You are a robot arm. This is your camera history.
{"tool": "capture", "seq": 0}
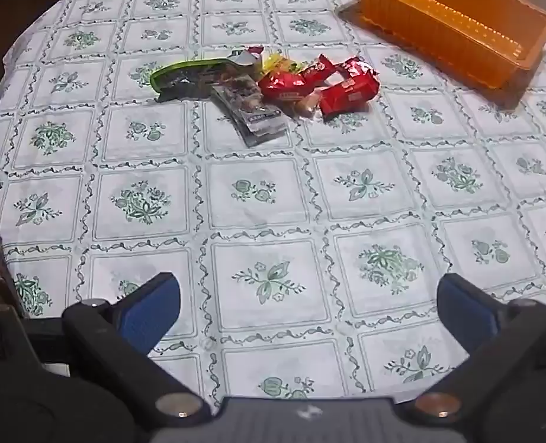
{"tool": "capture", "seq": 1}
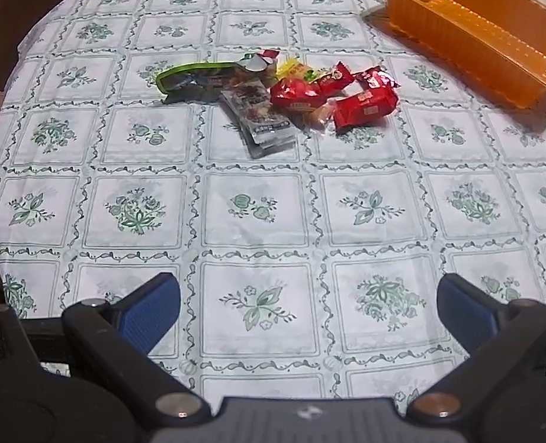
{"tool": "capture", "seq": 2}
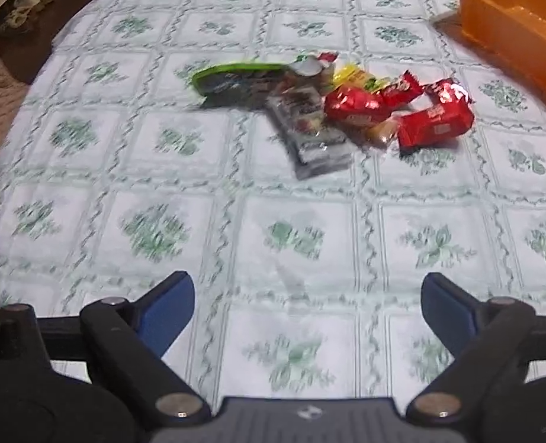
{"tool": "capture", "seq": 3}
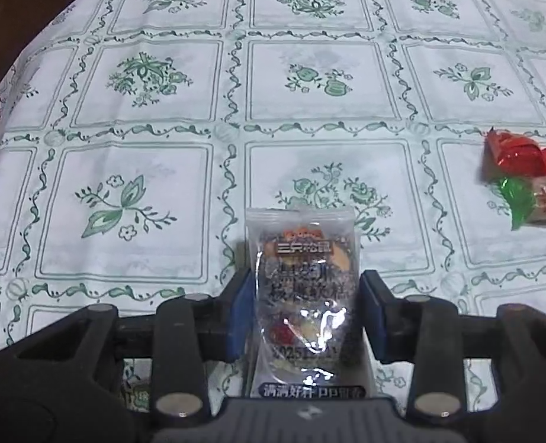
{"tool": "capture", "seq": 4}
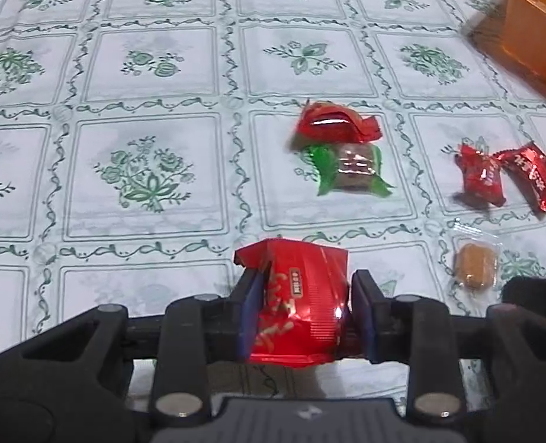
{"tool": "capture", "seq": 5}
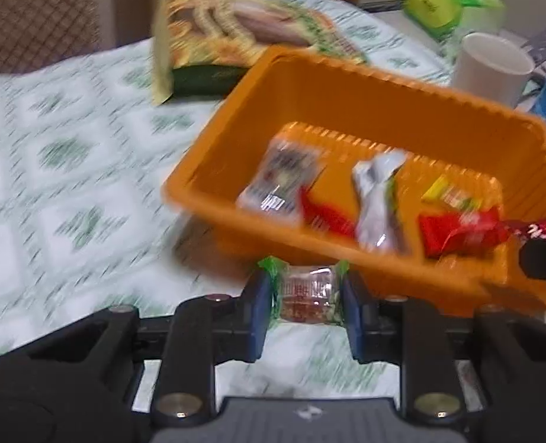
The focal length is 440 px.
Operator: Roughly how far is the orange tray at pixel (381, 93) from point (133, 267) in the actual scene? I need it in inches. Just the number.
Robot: 9.9
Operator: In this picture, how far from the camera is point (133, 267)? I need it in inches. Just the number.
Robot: 11.4
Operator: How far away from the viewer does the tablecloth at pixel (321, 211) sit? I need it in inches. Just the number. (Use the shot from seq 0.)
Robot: 15.0
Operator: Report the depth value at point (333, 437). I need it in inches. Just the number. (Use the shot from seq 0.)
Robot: 2.2
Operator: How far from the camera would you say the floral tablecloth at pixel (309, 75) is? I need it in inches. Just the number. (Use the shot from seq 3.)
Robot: 9.9
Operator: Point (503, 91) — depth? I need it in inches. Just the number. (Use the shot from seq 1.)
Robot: 18.0
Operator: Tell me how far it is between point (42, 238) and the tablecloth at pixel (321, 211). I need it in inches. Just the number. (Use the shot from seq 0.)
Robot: 9.8
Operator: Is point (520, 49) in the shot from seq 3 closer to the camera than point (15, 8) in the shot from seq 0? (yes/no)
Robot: yes
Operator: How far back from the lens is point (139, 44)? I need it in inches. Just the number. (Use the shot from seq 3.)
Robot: 10.4
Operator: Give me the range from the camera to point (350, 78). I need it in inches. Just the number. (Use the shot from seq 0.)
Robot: 17.5
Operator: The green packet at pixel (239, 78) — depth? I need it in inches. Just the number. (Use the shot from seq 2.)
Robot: 13.9
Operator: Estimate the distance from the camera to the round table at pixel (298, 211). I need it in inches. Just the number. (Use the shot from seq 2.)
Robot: 12.5
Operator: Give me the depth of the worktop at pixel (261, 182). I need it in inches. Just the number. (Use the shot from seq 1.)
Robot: 15.1
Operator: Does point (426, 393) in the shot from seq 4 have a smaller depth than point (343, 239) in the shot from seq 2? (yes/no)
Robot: yes
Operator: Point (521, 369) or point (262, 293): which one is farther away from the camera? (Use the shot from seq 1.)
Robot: point (262, 293)
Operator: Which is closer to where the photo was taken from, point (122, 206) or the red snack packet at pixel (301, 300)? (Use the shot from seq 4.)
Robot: red snack packet at pixel (301, 300)
